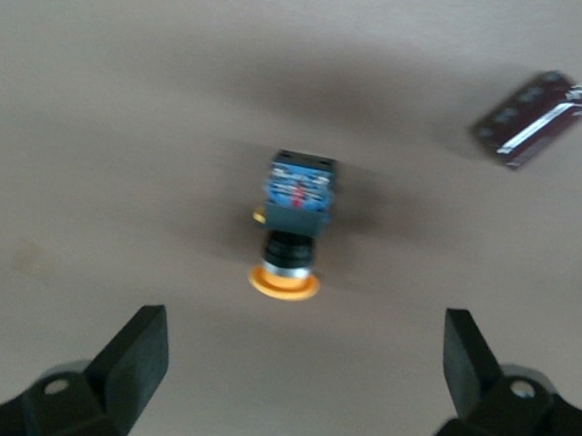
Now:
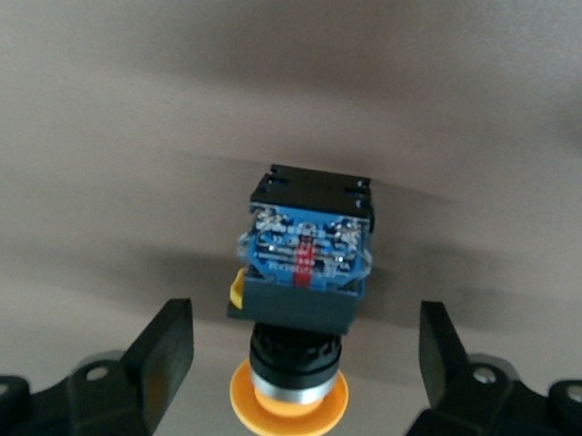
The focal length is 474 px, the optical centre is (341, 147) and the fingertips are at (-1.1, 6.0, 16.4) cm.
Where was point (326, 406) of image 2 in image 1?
[306, 284]
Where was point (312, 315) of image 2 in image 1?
[300, 225]
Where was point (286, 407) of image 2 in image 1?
[282, 281]
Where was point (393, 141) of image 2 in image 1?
[346, 138]
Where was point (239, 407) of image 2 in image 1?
[257, 281]
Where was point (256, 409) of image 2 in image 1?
[266, 283]
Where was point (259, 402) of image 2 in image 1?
[267, 280]
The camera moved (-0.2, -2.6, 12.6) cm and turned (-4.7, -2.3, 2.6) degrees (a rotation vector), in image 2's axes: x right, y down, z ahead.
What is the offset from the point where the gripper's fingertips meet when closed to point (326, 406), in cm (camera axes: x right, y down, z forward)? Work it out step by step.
In image 1: (306, 284)
Lens distortion: small
Without the rotation = (306, 284) rotated by (4.7, 2.3, -2.6) degrees = (331, 244)
Parallax in y = 244 − 406 = -162 px
Pixels from centre = 244 − 147 = 97 px
Depth = (focal length × move down − pixels from centre × move ahead) ÷ parallax = (474 × (-2.6) − 97 × 12.6) ÷ (-162) = (-1232.4 − 1222.2) ÷ (-162) = -2454.6 ÷ (-162) = 15.2 cm
Right of the camera = (x − centre x) × depth ÷ focal length = (326 − 341) × 15.2 ÷ 474 = -0.5 cm
Down from the camera = (y − centre y) × depth ÷ focal length = (406 − 147) × 15.2 ÷ 474 = 8.3 cm
Offset = (right, down, depth) − fingertips = (-0.5, 8.3, 15.2) − (-1.1, 6.0, 16.4) = (0.6, 2.3, -1.2) cm
Between the fingers? no
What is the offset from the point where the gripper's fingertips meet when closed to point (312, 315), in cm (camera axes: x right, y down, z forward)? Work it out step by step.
In image 1: (300, 225)
Lens distortion: small
Without the rotation = (300, 225) rotated by (4.7, 2.3, -2.6) degrees = (322, 187)
Parallax in y = 187 − 315 = -128 px
Pixels from centre = 187 − 147 = 40 px
Depth = (focal length × move down − pixels from centre × move ahead) ÷ parallax = (474 × (-2.6) − 40 × 12.6) ÷ (-128) = (-1232.4 − 504) ÷ (-128) = -1736.4 ÷ (-128) = 13.6 cm
Right of the camera = (x − centre x) × depth ÷ focal length = (312 − 341) × 13.6 ÷ 474 = -0.8 cm
Down from the camera = (y − centre y) × depth ÷ focal length = (315 − 147) × 13.6 ÷ 474 = 4.8 cm
Offset = (right, down, depth) − fingertips = (-0.8, 4.8, 13.6) − (-1.1, 6.0, 16.4) = (0.3, -1.2, -2.8) cm
Between the fingers? maybe
